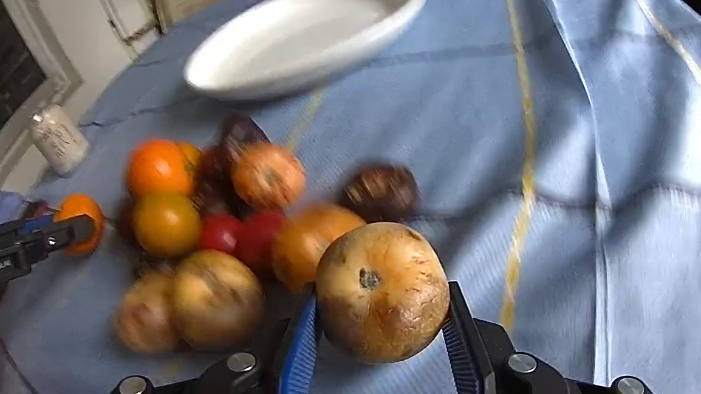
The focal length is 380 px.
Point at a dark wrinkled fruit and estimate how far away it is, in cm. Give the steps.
Location: (382, 193)
Endpoints: (342, 193), (418, 193)
Size in pixels = 418 − 342 = 76 px
True size ≈ 3.7 cm
Distance from the camera = focal length × true size / size in pixels = 380 × 3.7 / 76 = 18.5 cm
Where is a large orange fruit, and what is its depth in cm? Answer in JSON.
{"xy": [160, 166], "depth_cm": 19.1}
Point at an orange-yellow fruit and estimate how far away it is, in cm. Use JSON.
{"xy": [75, 204], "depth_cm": 21.3}
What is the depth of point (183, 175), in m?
0.204
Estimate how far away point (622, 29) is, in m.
0.243
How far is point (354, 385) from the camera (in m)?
0.133
